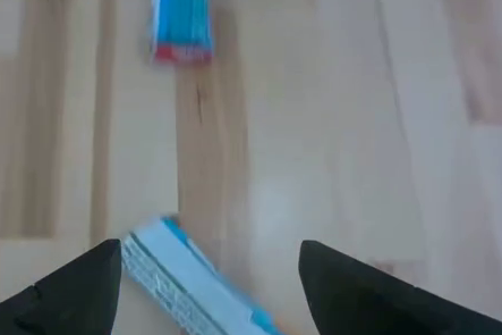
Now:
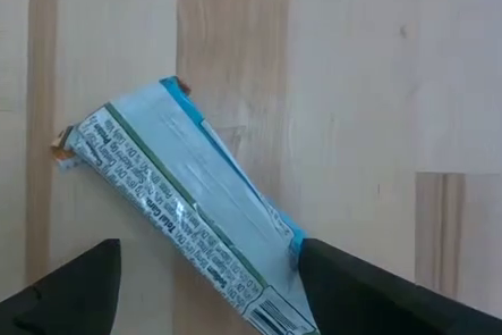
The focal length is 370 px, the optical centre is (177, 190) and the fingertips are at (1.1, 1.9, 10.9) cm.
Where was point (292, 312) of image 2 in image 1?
out of view
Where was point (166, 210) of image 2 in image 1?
[167, 296]
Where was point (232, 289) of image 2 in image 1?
out of view
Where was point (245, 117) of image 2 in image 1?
[224, 234]
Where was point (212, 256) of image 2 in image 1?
[198, 324]
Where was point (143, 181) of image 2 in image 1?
[153, 278]
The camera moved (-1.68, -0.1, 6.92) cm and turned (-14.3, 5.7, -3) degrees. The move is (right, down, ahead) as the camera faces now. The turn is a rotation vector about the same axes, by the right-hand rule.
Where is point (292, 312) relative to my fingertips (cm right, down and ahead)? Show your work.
In image 1: out of view, so can't triangulate
Depth by eye: about 10.9 cm
Right of the camera = (x - centre x) * depth / focal length = (292 - 177) * 10.9 / 370 = 3.4 cm
Down from the camera = (y - centre y) * depth / focal length = (312 - 190) * 10.9 / 370 = 3.6 cm
Offset = (right, down, depth) - fingertips = (3.4, 3.6, 10.9) - (1.1, 1.9, 10.9) = (2.3, 1.7, 0.0) cm
If I closed now, would that point be between the fingertips? maybe
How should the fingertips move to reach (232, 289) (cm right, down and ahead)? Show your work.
In image 1: out of view, so can't triangulate
Depth by eye: about 10.6 cm
Right of the camera = (x - centre x) * depth / focal length = (232 - 177) * 10.6 / 370 = 1.6 cm
Down from the camera = (y - centre y) * depth / focal length = (289 - 190) * 10.6 / 370 = 2.8 cm
Offset = (right, down, depth) - fingertips = (1.6, 2.8, 10.6) - (1.1, 1.9, 10.9) = (0.5, 0.9, -0.3) cm
If I closed now, would that point be between the fingertips? yes
